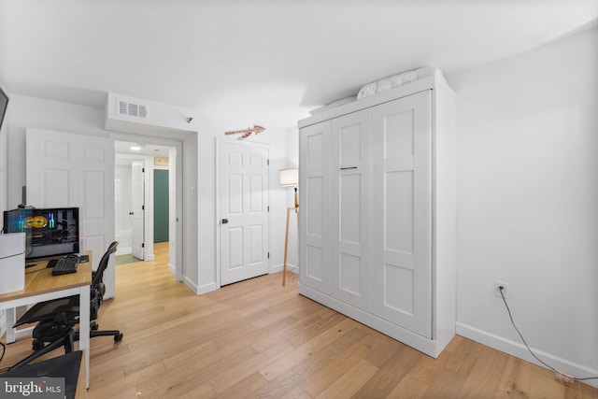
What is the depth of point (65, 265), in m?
1.960
